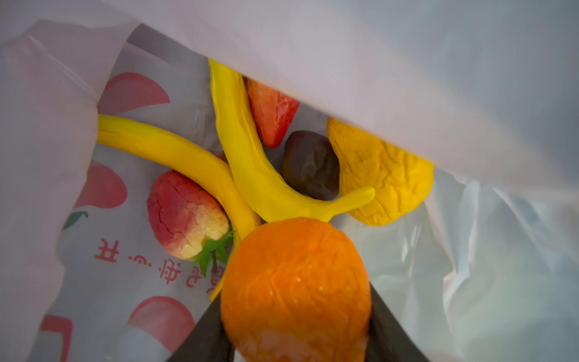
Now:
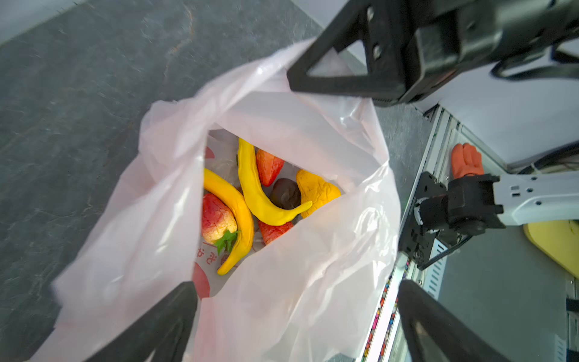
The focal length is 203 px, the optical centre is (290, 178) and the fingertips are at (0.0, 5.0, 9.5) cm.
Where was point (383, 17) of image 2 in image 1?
out of view
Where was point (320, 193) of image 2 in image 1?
[389, 169]
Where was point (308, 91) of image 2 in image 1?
out of view
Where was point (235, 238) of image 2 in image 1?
[228, 243]
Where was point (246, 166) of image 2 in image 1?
[229, 114]
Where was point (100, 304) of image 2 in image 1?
out of view
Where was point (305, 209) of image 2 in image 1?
[360, 204]
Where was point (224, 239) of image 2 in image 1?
[208, 251]
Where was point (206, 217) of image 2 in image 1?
[163, 223]
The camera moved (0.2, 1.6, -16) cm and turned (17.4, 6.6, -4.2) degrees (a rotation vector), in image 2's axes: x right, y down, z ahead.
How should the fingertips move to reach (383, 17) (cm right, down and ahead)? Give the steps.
In image 1: out of view, so can't triangulate
Depth by eye ≈ 11.6 cm
Right of the camera ≈ 5.3 cm
Down from the camera ≈ -8.6 cm
From the fingertips = (right, down, depth) - fingertips = (5.3, -8.6, 11.6) - (0.0, 5.0, 9.5) = (5.3, -13.6, 2.1) cm
Between the fingers? no
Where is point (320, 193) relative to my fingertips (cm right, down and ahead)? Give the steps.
In image 1: (389, 169)
Lens distortion: small
With the camera's turn undone = (389, 169) rotated by (-17.4, -6.6, 4.2) degrees = (363, 237)
Parallax in y = 237 - 193 = 44 px
Pixels from centre = 237 - 178 = 59 px
Depth = (focal length · move down - pixels from centre · move ahead) / parallax = (203 · 1.6 - 59 · (-16)) / 44 = (324.8 - (-944)) / 44 = 1268.8 / 44 = 28.8 cm
Right of the camera = (x - centre x) · depth / focal length = (320 - 290) · 28.8 / 203 = 4.3 cm
Down from the camera = (y - centre y) · depth / focal length = (193 - 178) · 28.8 / 203 = 2.1 cm
From the fingertips = (right, down, depth) - fingertips = (4.3, 2.1, 28.8) - (0.0, 5.0, 9.5) = (4.3, -2.9, 19.3) cm
Between the fingers? no
